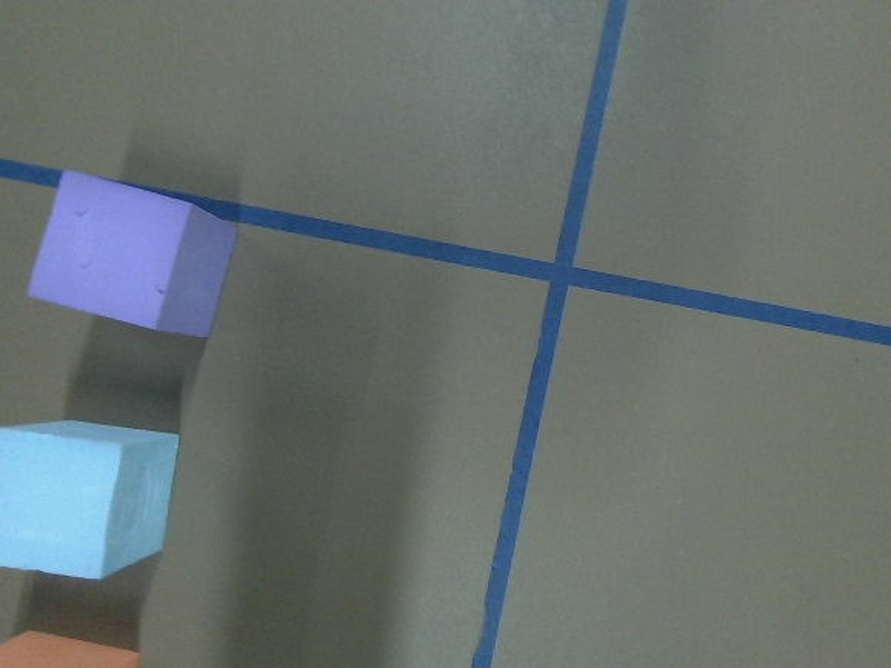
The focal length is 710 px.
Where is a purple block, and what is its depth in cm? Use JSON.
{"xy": [131, 254], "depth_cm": 32.0}
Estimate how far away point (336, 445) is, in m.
0.38
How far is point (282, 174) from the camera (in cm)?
38.2
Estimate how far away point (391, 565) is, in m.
0.38
